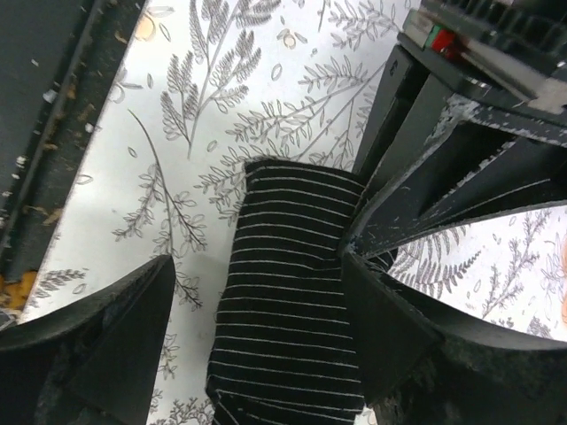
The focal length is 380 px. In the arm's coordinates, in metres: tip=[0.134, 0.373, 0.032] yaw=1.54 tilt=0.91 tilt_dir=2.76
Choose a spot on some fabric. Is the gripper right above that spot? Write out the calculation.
Fabric: pixel (282, 363)
Where the gripper would land: (244, 259)
Gap right in the picture ≈ 0.008 m
Gap up in the picture ≈ -0.040 m
Picture right, in the arm's axes = (cos(yaw), sin(yaw)) = (cos(1.54), sin(1.54)) = (0.031, 1.000)
Picture up, in the arm's axes = (-sin(yaw), cos(yaw)) = (-1.000, 0.031)
Move = gap right × picture right + gap up × picture up = 0.008 × (0.031, 1.000) + (-0.040) × (-1.000, 0.031) = (0.040, 0.007) m
Target = tip + move = (0.134, 0.373) + (0.040, 0.007) = (0.174, 0.380) m
Distance to move = √(0.040² + 0.007²) = 0.041 m
Lined up (within 0.02 m)? 0.041 ≥ 0.02, so no
